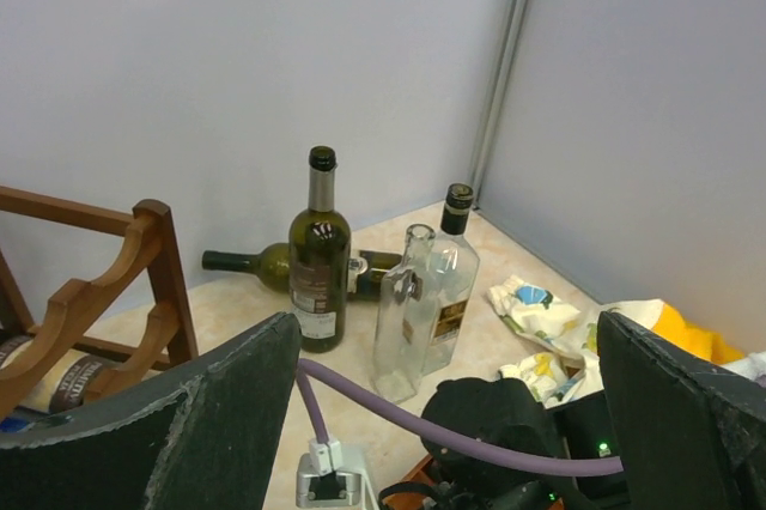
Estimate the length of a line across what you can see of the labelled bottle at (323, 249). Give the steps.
Actual size: about 7.0 cm
Edges: (290, 249), (350, 249)
Apparent size = 350 - 290 = 60 px
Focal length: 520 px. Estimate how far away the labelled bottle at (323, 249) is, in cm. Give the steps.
Distance from the camera = focal length * actual size / apparent size = 520 * 7.0 / 60 = 60.7 cm
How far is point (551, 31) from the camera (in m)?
0.875
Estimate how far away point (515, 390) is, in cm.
31.5
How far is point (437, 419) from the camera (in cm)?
31.9
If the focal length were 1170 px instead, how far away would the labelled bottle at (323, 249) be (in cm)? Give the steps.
Distance from the camera = focal length * actual size / apparent size = 1170 * 7.0 / 60 = 136.5 cm
